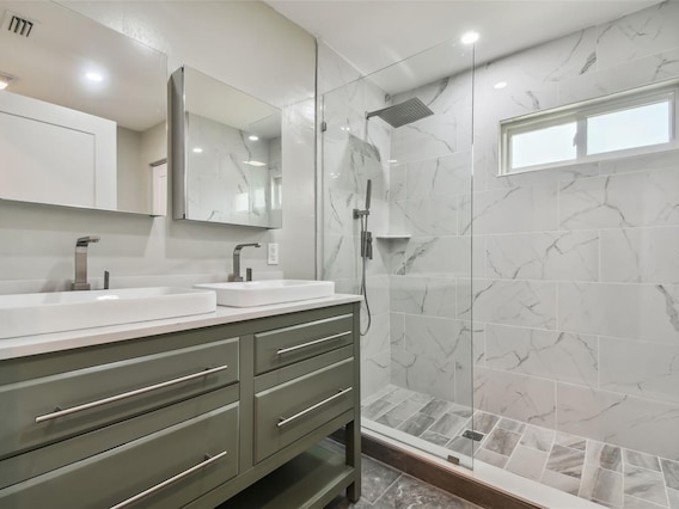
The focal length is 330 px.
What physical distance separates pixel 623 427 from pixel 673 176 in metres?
1.47

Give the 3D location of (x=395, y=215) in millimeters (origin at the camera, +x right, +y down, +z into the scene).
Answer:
(416, -290, 2481)

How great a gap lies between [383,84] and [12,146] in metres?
2.18

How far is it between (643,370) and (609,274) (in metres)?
0.57

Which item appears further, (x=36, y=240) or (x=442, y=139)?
(x=442, y=139)

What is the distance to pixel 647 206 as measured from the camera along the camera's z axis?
1.91 metres

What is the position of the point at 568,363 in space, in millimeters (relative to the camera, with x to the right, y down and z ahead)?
(1473, 705, 2133)

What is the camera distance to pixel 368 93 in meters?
2.48

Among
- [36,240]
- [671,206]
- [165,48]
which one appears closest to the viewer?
[36,240]

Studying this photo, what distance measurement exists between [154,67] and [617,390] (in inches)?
117

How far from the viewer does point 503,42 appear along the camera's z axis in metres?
2.24

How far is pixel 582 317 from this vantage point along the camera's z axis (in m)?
2.10

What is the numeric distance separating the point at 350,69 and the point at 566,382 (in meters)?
2.64

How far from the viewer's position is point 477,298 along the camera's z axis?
2479 mm

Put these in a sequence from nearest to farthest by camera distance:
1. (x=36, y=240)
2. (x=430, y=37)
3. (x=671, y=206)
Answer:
(x=36, y=240) → (x=671, y=206) → (x=430, y=37)

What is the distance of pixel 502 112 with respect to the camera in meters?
2.41

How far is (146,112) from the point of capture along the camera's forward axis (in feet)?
4.52

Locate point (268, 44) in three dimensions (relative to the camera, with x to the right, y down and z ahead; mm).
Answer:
(-410, -1208, 1910)

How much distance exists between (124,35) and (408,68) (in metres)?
1.69

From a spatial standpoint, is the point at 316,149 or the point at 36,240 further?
the point at 316,149

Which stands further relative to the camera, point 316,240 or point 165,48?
point 316,240

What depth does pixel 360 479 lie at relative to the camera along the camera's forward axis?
1.56 meters

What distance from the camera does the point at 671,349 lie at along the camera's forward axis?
6.02 ft
